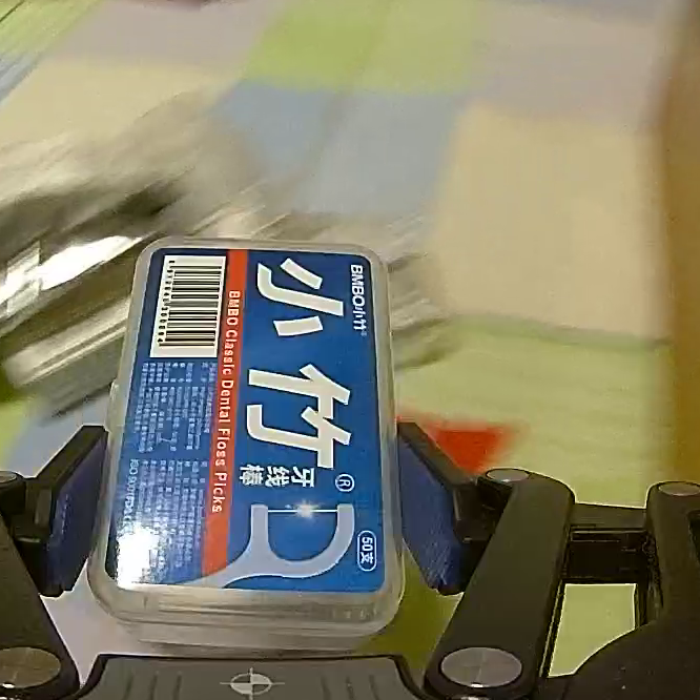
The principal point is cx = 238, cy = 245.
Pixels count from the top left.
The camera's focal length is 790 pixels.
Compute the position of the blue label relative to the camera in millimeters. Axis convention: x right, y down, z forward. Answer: (0, 33, 123)
